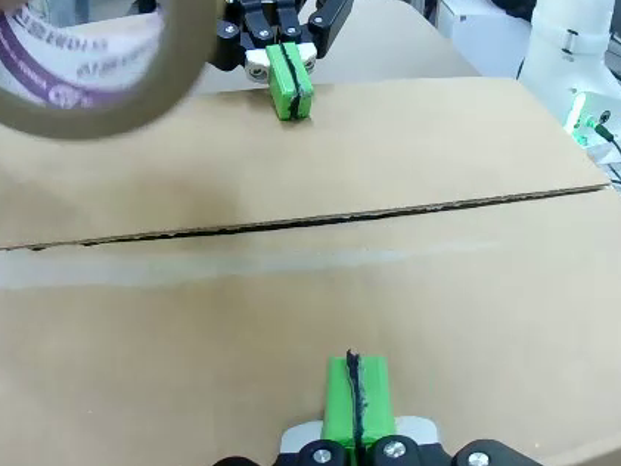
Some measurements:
How far away from the viewer does the surface at (553, 52) sit? Roughly is fine. Reply in plain English. The surface at (553, 52) lies at roughly 639 mm from the camera.
Tell me if the surface at (477, 241) is beyond 100 mm from the camera. True or false? True.
Could you figure out which of the surface at (514, 344) and the surface at (406, 37) is farther away? Reply in plain English. Measured from the camera, the farther of the surface at (514, 344) and the surface at (406, 37) is the surface at (406, 37).
Out of the surface at (571, 24) and the surface at (614, 36), which is closer in? Reply in plain English. Comparing the surface at (571, 24) and the surface at (614, 36), the smaller distance from the camera belongs to the surface at (571, 24).
depth of the surface at (114, 446)
Roughly is fine. Reply in plain English. The depth of the surface at (114, 446) is 151 mm.
Checking: how far is the surface at (477, 241) from the surface at (553, 52)? Roughly is fine. Reply in plain English. Measured point to point, the surface at (477, 241) and the surface at (553, 52) are 550 mm apart.
